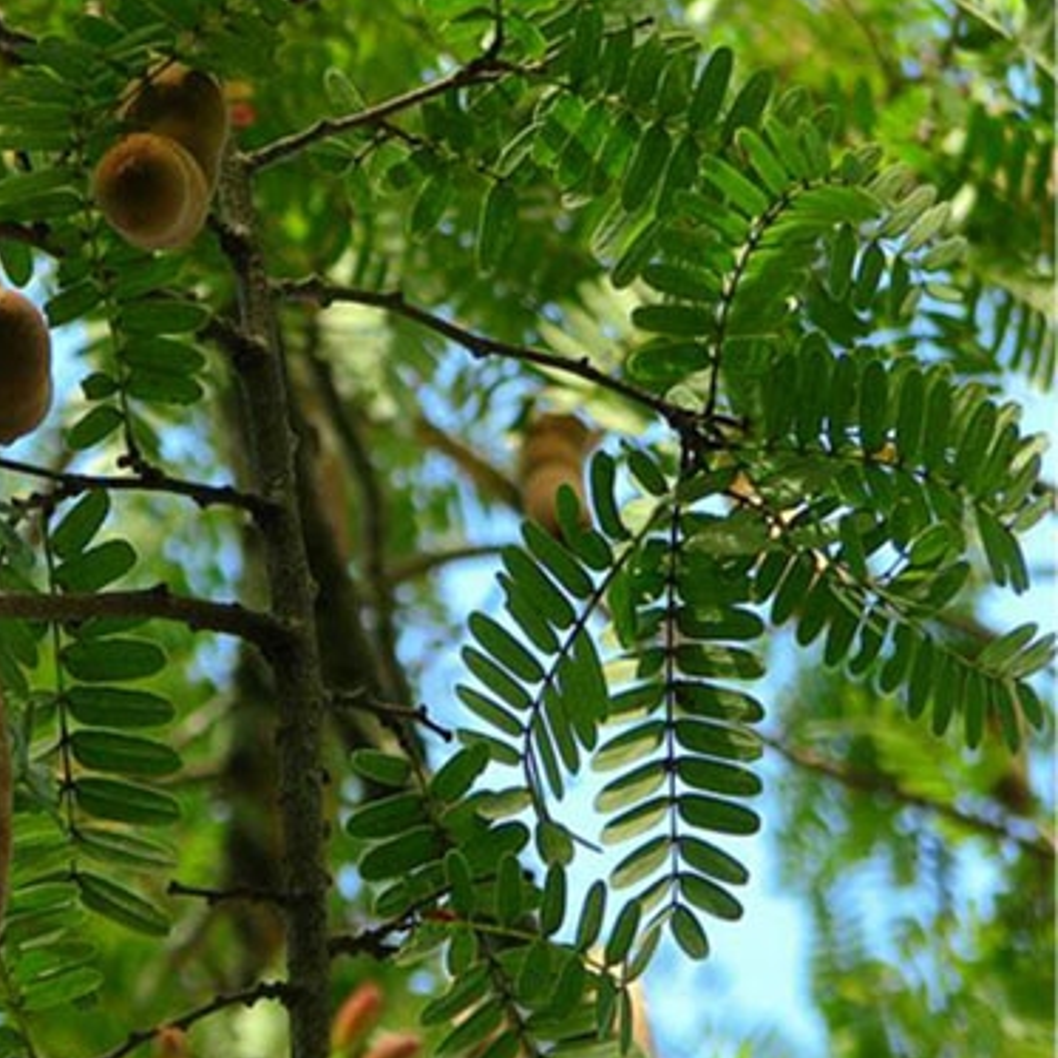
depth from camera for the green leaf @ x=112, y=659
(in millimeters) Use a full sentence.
The distance from the camera to the green leaf @ x=112, y=659 is 873 mm.
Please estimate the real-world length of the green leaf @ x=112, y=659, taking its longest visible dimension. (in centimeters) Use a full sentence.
Taking its longest dimension, the green leaf @ x=112, y=659 measures about 2.2 cm.
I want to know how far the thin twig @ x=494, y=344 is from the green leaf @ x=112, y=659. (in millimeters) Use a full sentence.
The estimated distance from the green leaf @ x=112, y=659 to the thin twig @ x=494, y=344 is 114 mm.
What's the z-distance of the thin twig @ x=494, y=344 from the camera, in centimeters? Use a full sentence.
Along the camera's viewing axis, the thin twig @ x=494, y=344 is 91.0 cm out.
